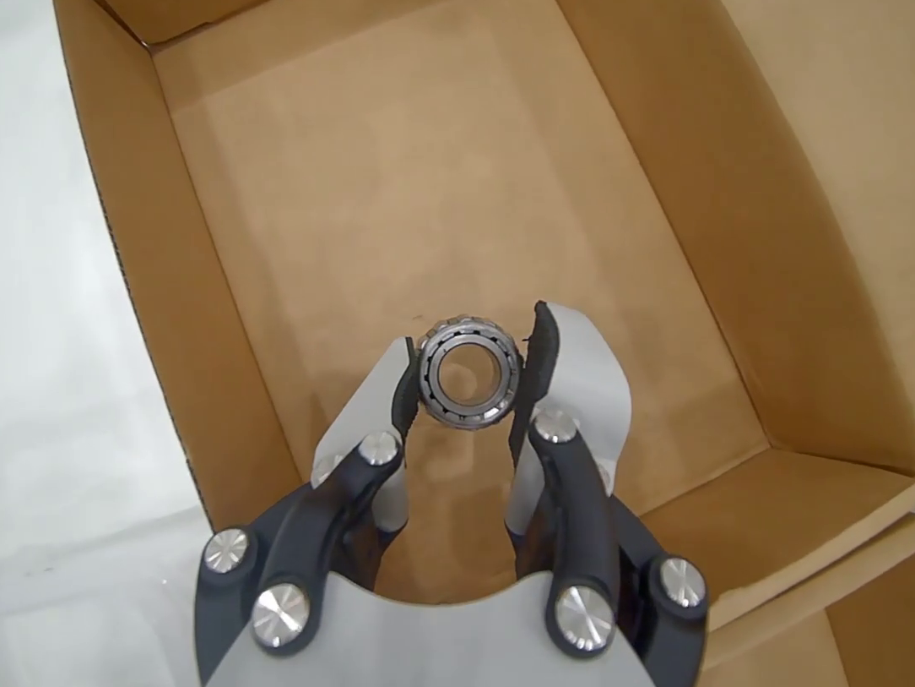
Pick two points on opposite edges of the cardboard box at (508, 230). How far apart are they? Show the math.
True span ≈ 21.2 cm
Edge pixels: (151, 354), (791, 133)
Apparent span = √((791 − 151)² + (354 − 133)²) = 677 px
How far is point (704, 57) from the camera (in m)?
0.132
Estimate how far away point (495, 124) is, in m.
0.187
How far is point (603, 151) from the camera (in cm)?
18.5
